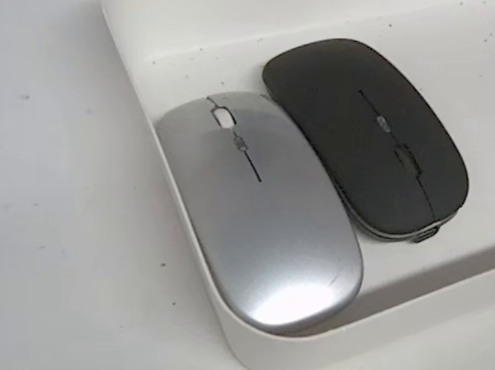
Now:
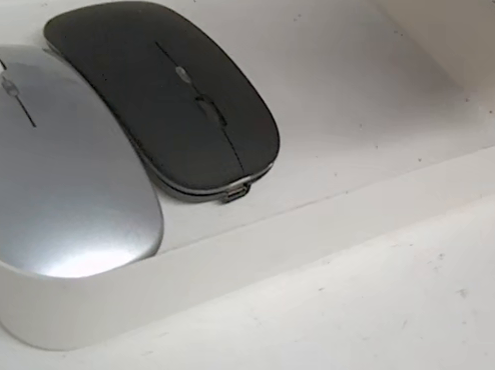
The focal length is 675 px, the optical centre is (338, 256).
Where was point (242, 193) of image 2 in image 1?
[433, 234]
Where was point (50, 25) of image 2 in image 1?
[267, 68]
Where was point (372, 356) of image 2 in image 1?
out of view
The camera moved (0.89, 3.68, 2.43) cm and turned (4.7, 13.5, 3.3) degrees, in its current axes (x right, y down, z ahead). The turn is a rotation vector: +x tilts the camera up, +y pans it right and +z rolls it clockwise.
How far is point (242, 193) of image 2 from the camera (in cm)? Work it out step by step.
Match in image 1: (433, 234)
Lens distortion: small
Corrected for the turn = (433, 234) rotated by (-4.7, -13.5, -3.3) degrees = (273, 289)
Shift in y = 289 − 193 = 96 px
Pixels from centre = 289 − 256 = 33 px
Depth = (focal length × move down − pixels from centre × move ahead) ÷ shift = (675 × 3.68 − 33 × 2.43) ÷ 96 = (2484 − 80.19) ÷ 96 = 2403.81 ÷ 96 = 25.0 cm
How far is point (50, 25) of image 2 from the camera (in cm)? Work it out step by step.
Match in image 1: (267, 68)
Lens distortion: small, but non-square pixels can throw off triangulation
Depth by eye ≈ 27.4 cm
